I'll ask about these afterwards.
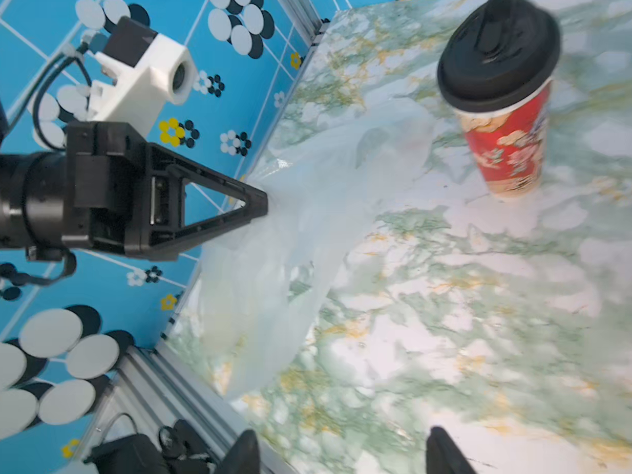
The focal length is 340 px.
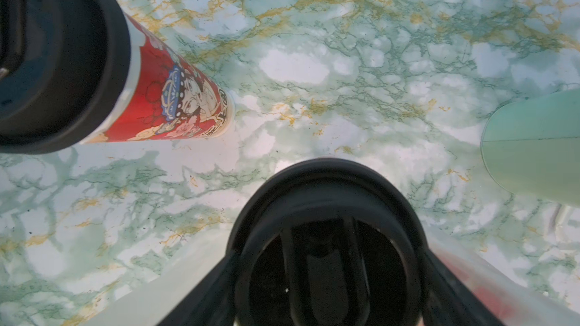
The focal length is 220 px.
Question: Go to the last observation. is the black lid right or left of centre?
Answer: left

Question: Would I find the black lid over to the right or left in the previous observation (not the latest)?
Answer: right

